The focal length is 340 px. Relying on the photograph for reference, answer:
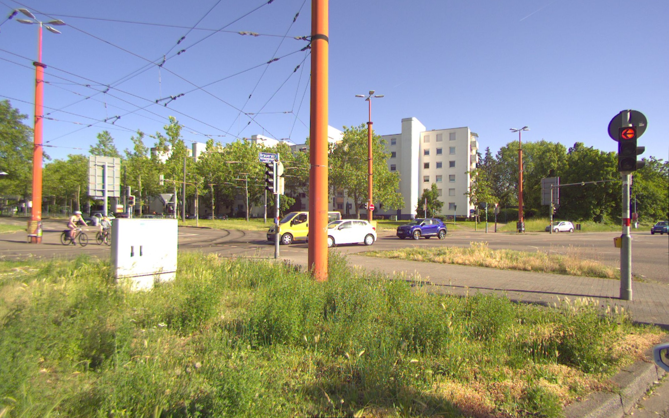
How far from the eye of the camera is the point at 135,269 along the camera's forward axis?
22.1 feet

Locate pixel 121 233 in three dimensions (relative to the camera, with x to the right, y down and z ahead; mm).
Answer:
(-4087, 403, 6500)

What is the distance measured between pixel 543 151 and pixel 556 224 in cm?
3431

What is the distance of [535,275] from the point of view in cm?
879

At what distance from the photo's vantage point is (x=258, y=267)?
758 centimetres

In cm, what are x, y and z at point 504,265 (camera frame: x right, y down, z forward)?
(515, 159, 1055)

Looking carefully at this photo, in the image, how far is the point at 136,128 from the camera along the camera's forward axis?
166 ft

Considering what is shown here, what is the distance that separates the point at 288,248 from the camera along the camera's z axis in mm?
16174

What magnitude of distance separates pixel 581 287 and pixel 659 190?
75891 mm

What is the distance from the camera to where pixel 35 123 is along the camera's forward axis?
20.0 metres

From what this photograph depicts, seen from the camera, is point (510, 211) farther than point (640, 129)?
Yes

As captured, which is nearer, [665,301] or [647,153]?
[665,301]

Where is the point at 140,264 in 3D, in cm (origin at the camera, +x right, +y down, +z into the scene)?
(-386, 100, 675)

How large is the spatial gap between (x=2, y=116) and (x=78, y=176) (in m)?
13.4

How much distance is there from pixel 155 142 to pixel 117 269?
4274 cm

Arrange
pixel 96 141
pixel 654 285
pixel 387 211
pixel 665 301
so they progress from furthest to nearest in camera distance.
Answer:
pixel 387 211 > pixel 96 141 > pixel 654 285 > pixel 665 301

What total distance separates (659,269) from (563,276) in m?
3.75

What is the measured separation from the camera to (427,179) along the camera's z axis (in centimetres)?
7286

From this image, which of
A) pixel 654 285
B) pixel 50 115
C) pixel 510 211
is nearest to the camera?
pixel 654 285

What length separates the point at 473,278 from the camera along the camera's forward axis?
8.32 metres

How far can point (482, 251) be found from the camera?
40.8 ft

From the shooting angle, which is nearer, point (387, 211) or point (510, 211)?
point (510, 211)

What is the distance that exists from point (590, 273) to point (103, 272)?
38.3 ft
